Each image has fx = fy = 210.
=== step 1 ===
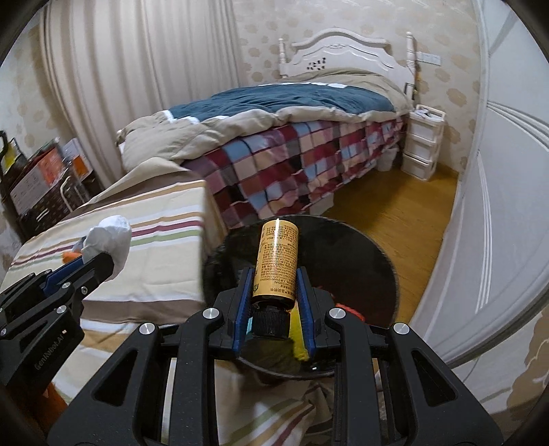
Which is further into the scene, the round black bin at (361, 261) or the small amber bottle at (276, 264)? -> the round black bin
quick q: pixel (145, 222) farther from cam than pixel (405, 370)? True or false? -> true
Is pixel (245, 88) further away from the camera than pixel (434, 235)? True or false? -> true
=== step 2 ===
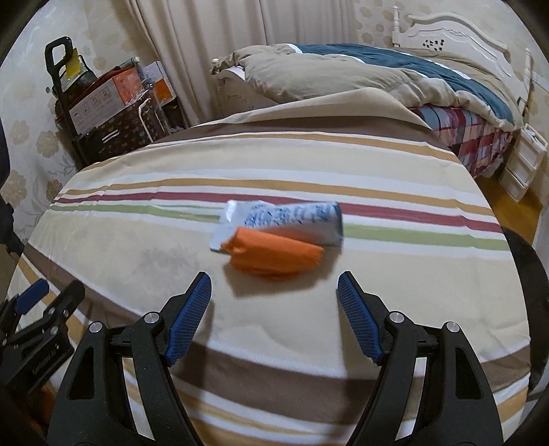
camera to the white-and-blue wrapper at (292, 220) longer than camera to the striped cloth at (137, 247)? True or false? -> false
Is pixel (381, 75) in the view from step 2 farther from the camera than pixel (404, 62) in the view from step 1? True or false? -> false
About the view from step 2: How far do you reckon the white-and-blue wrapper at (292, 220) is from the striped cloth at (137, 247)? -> about 5.6 inches
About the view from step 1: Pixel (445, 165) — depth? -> about 55.7 inches
